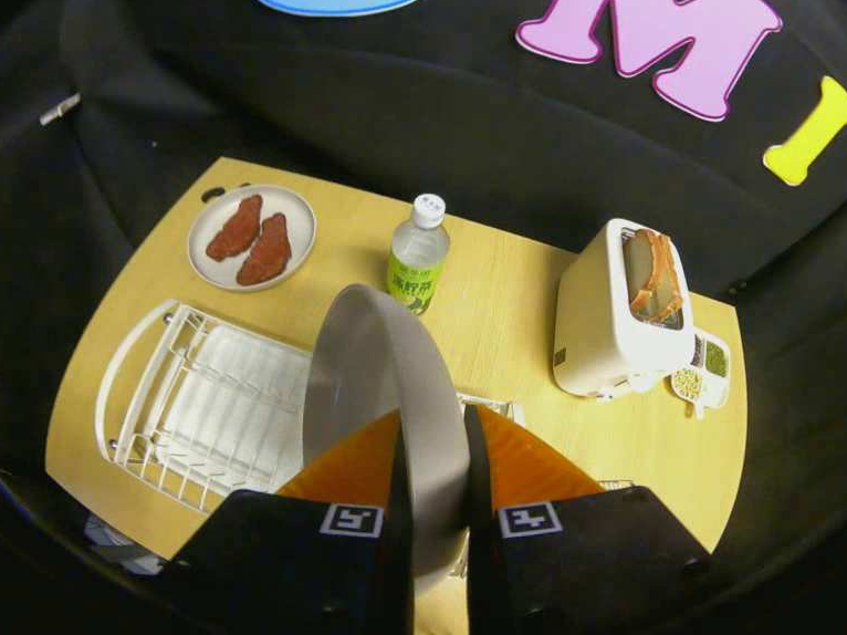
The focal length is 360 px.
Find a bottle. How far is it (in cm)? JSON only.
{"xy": [419, 236], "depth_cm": 33.9}
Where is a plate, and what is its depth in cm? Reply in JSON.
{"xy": [286, 203], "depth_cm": 51.2}
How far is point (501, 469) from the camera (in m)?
0.092
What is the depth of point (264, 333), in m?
0.405
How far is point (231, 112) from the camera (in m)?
0.524
